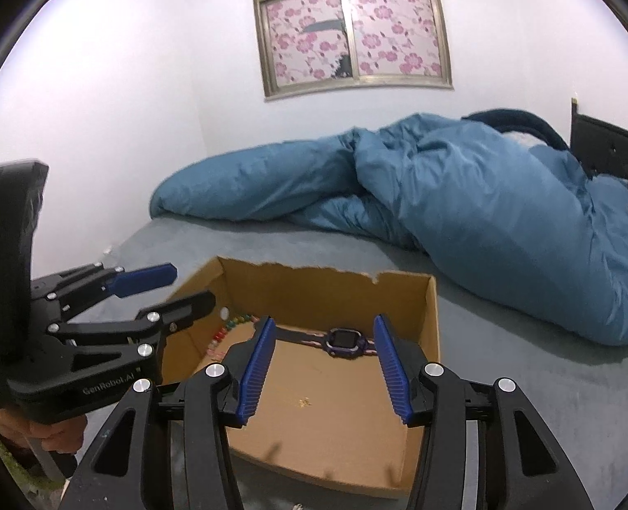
Which is closest to the camera between the surface at (356, 341) and the surface at (196, 143)?
the surface at (356, 341)
The surface at (317, 319) is how far from the camera?
337 millimeters
How far is the surface at (523, 177) from where the picture was taken?
237 millimeters
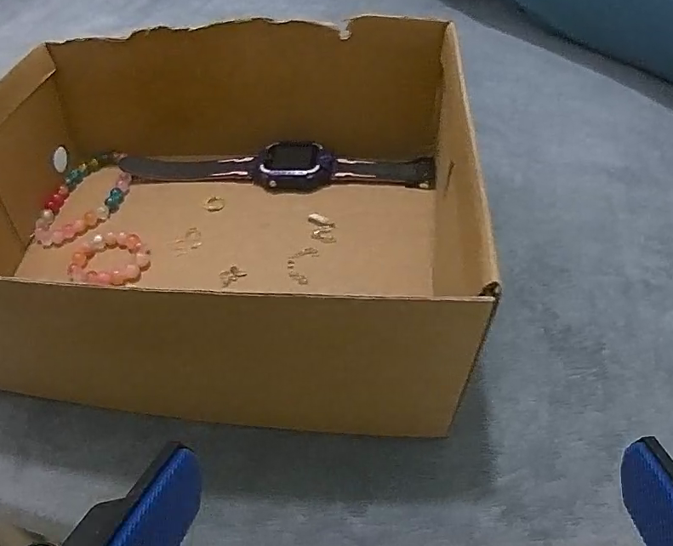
Which is closest to the camera between the surface at (285, 171) and the surface at (331, 330)?
the surface at (331, 330)
The surface at (440, 65) is how far from the camera?
308 millimeters
How far is the surface at (333, 29) from where the picture was taken?
302 millimeters
